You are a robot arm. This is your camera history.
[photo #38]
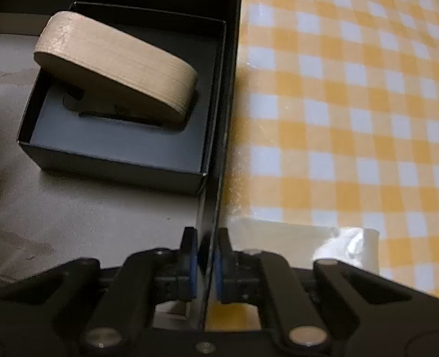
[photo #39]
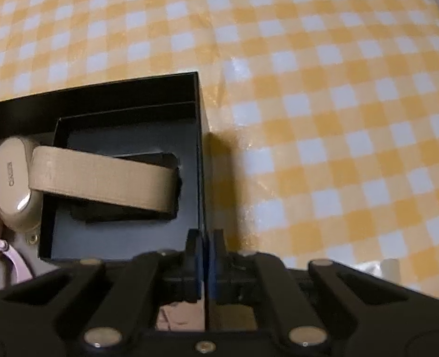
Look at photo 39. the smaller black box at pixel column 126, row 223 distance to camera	19.4 cm.
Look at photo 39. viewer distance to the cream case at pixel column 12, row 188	20.0 cm.
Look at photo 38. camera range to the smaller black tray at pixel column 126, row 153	16.9 cm.
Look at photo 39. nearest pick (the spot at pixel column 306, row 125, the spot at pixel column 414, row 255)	The spot at pixel column 414, row 255.
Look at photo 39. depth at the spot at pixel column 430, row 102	23.8 cm.
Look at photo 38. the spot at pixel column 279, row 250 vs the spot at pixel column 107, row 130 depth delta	2.6 cm.
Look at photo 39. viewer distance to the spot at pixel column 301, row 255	21.2 cm.
